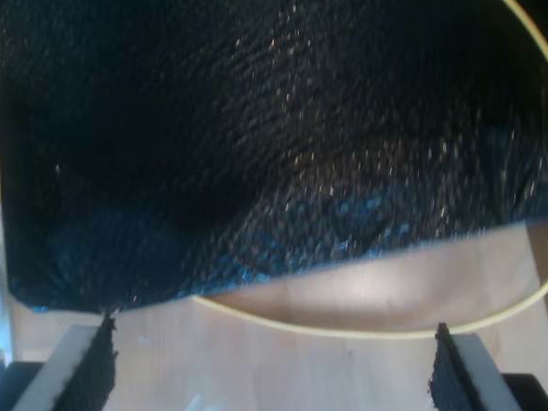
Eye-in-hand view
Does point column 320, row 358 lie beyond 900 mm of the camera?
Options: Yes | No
No
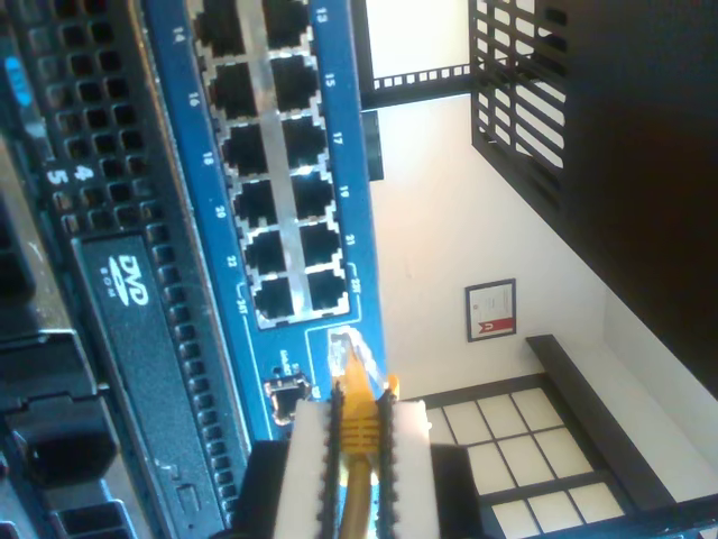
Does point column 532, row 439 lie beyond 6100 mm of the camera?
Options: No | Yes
No
